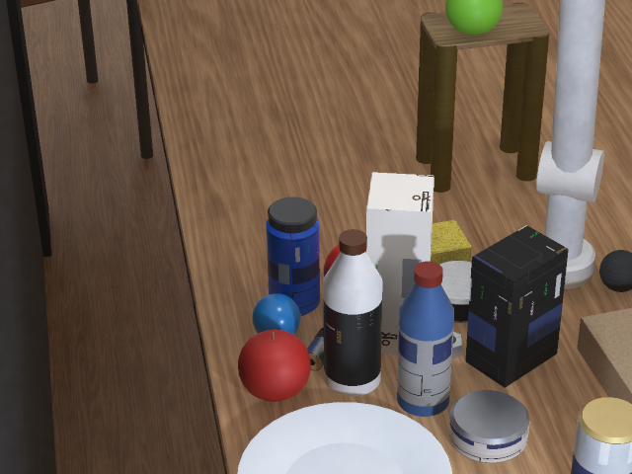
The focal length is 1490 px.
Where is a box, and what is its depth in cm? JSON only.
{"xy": [515, 305], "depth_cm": 161.4}
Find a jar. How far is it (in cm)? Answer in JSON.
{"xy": [294, 252], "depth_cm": 172.3}
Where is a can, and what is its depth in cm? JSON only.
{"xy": [489, 427], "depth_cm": 157.5}
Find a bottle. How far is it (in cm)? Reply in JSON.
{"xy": [353, 319], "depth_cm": 160.5}
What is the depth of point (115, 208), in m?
3.192
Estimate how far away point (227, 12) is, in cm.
243.3
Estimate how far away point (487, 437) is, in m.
1.561
